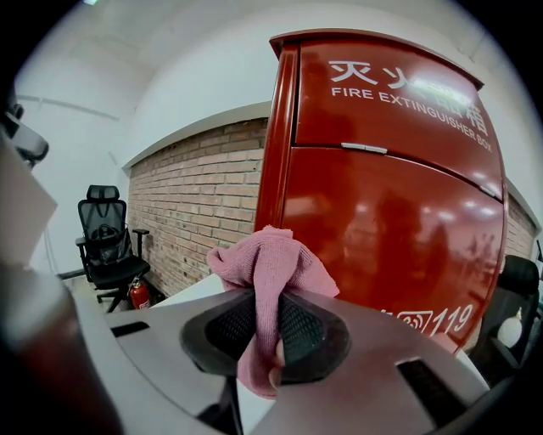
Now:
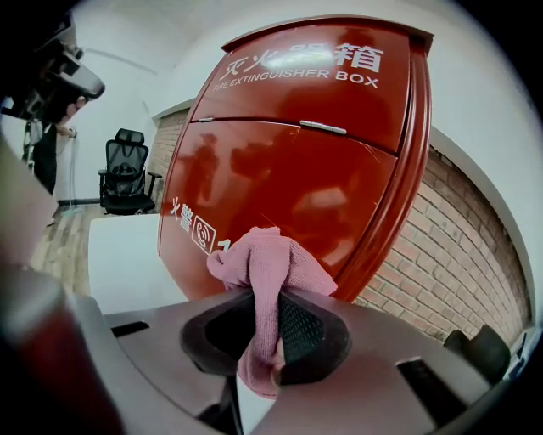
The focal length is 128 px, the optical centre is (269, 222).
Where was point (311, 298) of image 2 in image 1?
on the gripper
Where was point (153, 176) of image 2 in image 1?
[139, 233]
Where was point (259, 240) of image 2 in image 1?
moved
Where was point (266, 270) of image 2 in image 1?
moved
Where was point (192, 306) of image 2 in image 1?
on the gripper
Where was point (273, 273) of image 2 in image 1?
moved
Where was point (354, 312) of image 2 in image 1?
on the gripper
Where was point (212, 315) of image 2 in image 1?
on the gripper
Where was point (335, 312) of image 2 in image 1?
on the gripper
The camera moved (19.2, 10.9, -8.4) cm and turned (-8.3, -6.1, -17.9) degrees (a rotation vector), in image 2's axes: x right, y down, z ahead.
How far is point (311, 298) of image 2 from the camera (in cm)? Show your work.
Same point in image 1: it moves with the camera, so can't triangulate
Depth by eye ≈ 8.0 cm
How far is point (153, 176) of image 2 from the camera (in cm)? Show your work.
Same point in image 1: (139, 233)
Lens distortion: too large to triangulate
Depth by eye ≈ 104.8 cm
